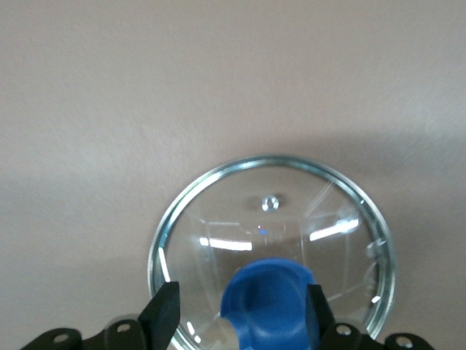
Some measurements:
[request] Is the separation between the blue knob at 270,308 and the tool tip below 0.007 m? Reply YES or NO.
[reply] NO.
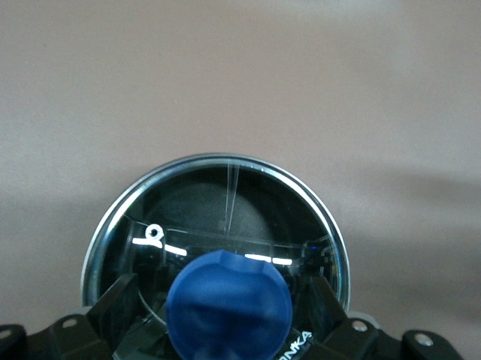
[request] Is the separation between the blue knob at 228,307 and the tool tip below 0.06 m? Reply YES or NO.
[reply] YES.
